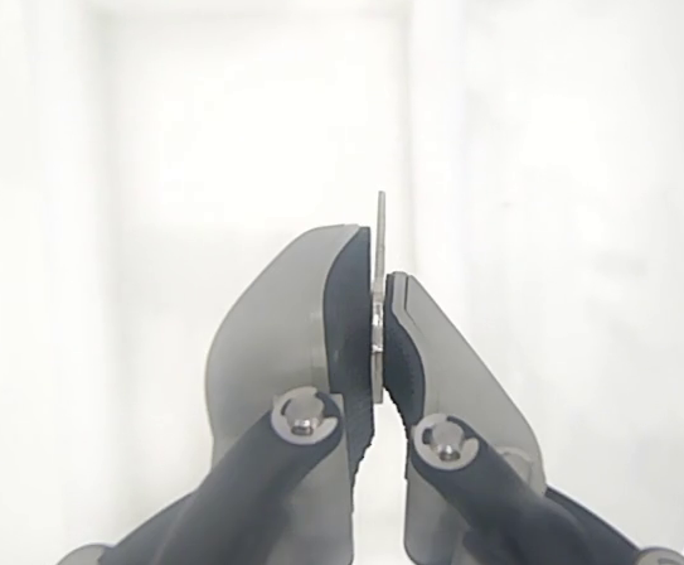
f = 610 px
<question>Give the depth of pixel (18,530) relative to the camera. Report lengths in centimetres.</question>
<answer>Roughly 27.8 centimetres.</answer>
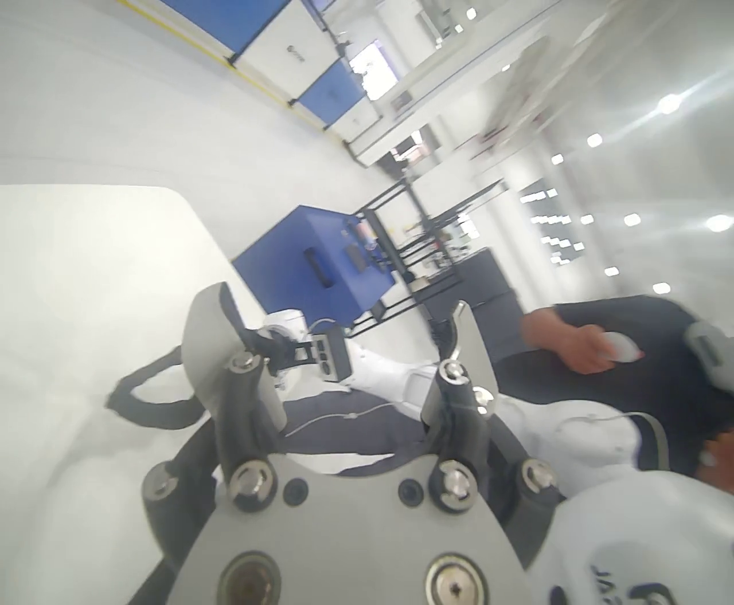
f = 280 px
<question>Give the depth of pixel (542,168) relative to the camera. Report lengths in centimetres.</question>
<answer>Roughly 608.2 centimetres.</answer>
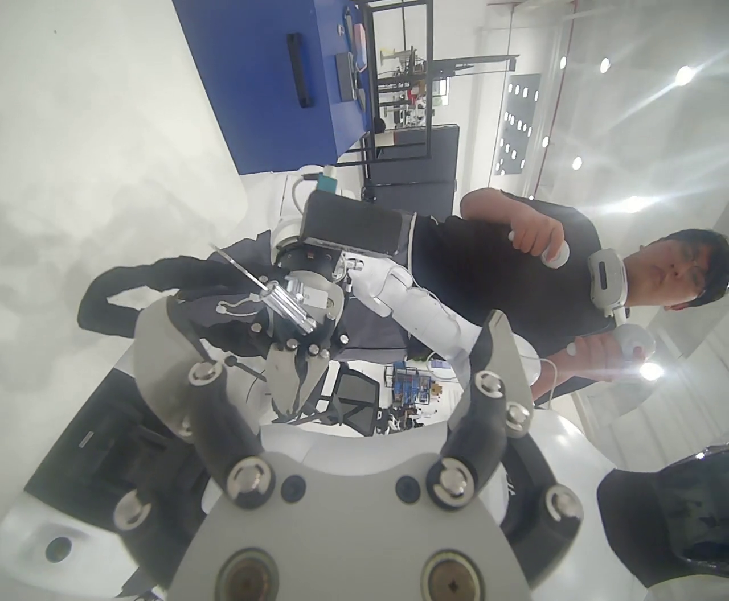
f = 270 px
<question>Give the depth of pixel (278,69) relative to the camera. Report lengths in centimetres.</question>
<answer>Roughly 58.3 centimetres.</answer>
